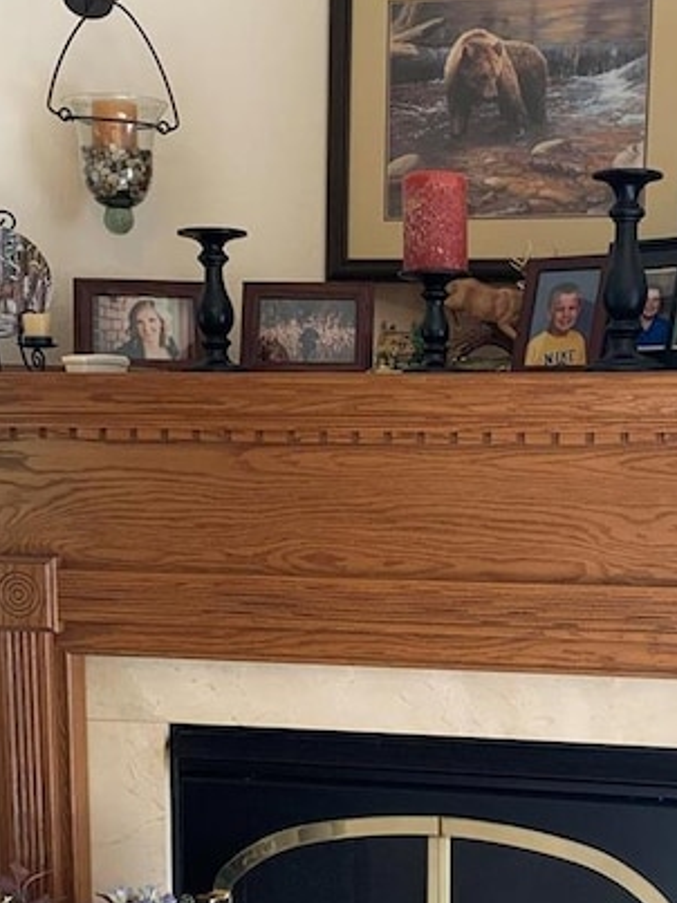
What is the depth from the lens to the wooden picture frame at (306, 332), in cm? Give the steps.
Opposite edges: (240, 327), (373, 327)
Physical size parallel to the image plane ≈ 21.3 cm
Size in the image = 373 − 240 = 133 px
Focal length ≈ 1390 px
Depth = focal length × physical size ÷ size in the image = 1390 × 21.3 ÷ 133 = 222.6 cm
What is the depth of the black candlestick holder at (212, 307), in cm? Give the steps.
Opposite edges: (212, 225), (212, 371)
Physical size parallel to the image plane ≈ 22.5 cm
Size in the image = 371 − 225 = 146 px
Depth = focal length × physical size ÷ size in the image = 1390 × 22.5 ÷ 146 = 214.2 cm
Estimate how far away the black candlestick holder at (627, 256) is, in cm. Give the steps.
Opposite edges: (627, 167), (627, 369)
Physical size parallel to the image plane ≈ 28.7 cm
Size in the image = 369 − 167 = 202 px
Depth = focal length × physical size ÷ size in the image = 1390 × 28.7 ÷ 202 = 197.5 cm
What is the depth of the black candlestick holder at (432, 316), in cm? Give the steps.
Opposite edges: (436, 272), (428, 372)
Physical size parallel to the image plane ≈ 15.2 cm
Size in the image = √((436 − 428)² + (372 − 272)²) = 100 px
Depth = focal length × physical size ÷ size in the image = 1390 × 15.2 ÷ 100 = 211.3 cm
